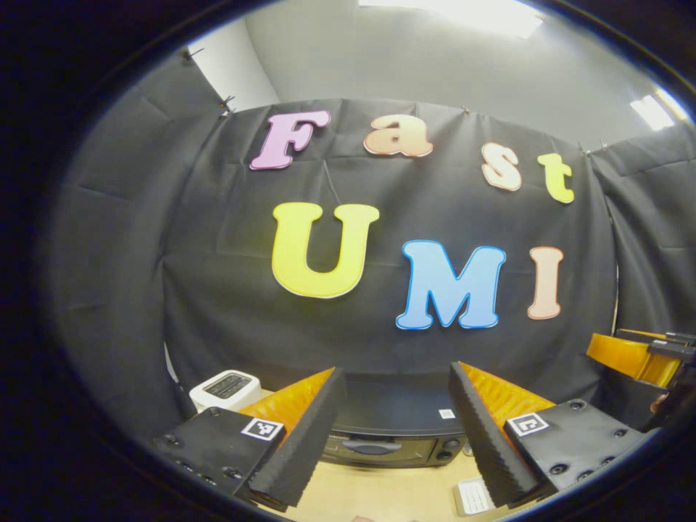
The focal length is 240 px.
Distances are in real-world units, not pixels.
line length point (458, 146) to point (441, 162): 121 millimeters.
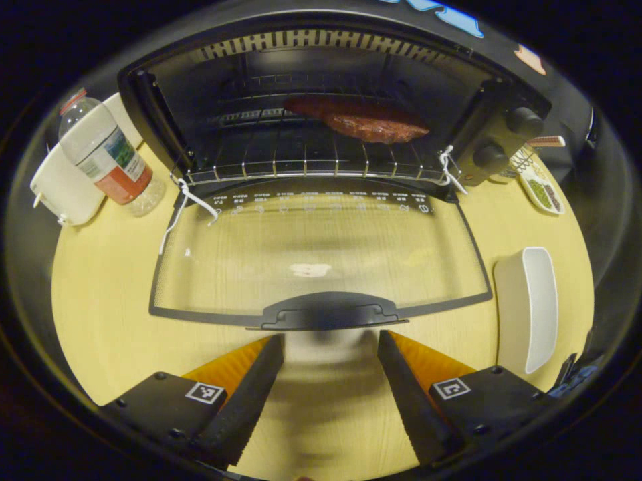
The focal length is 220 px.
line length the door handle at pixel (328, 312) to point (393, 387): 73 millimeters.
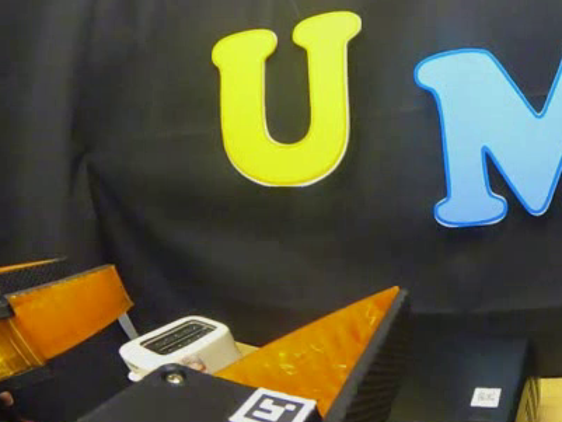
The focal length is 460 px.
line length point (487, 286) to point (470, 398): 259 millimeters.
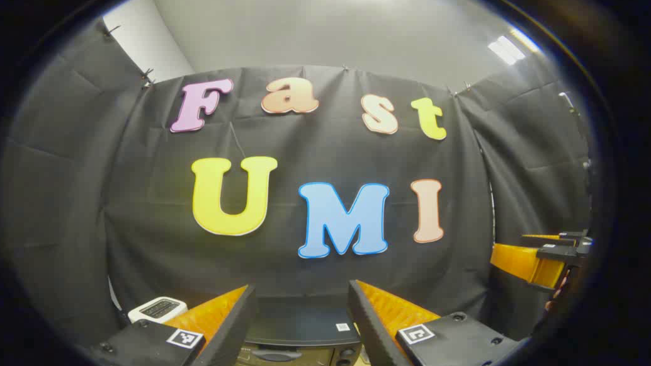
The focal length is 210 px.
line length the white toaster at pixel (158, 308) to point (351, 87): 1313 millimeters.
